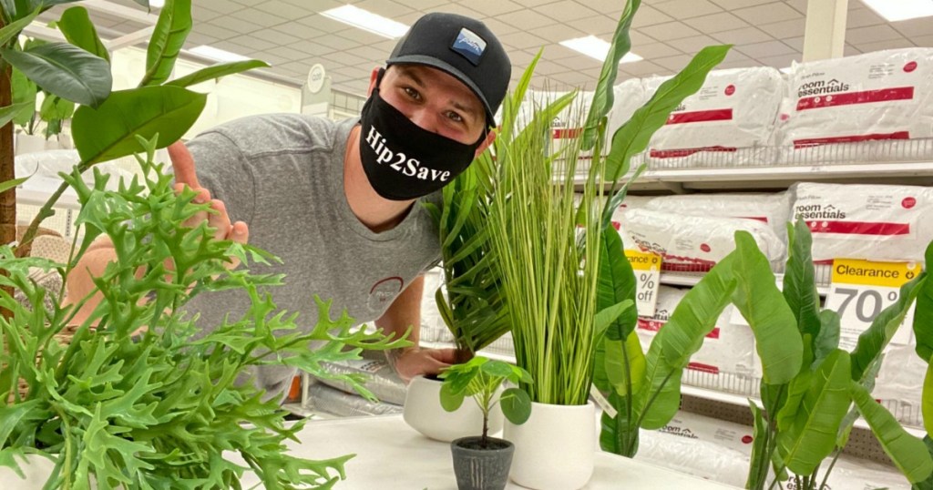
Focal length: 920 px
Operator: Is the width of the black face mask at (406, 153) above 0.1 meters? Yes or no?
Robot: Yes.
